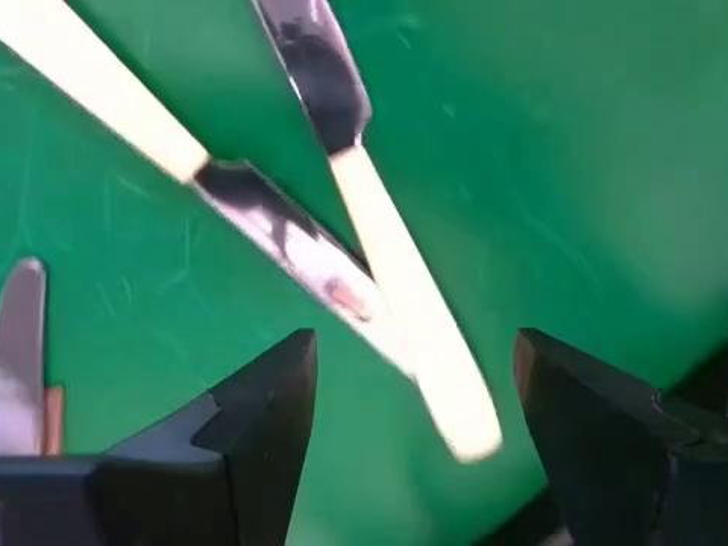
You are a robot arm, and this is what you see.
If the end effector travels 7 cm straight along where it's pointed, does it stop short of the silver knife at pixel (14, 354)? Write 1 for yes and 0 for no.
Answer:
0
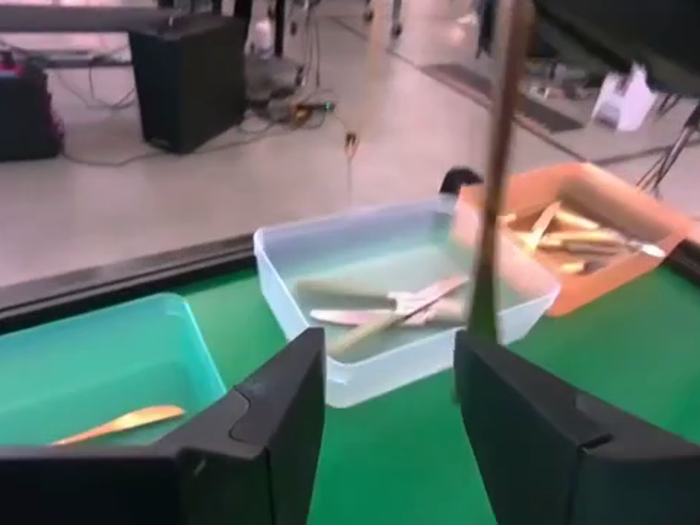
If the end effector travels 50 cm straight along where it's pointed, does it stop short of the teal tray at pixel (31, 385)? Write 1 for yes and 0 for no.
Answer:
0
